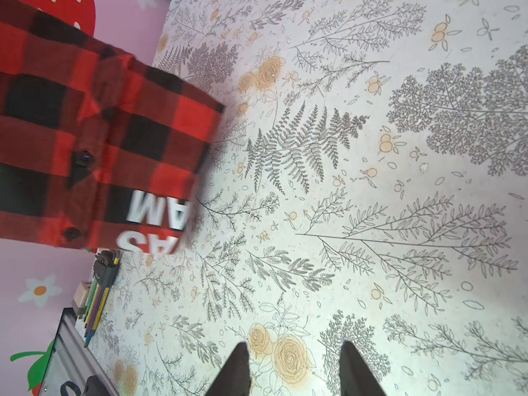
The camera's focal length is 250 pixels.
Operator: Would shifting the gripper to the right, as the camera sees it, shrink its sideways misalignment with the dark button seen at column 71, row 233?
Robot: no
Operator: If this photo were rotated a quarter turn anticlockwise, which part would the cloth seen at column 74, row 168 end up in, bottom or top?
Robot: bottom
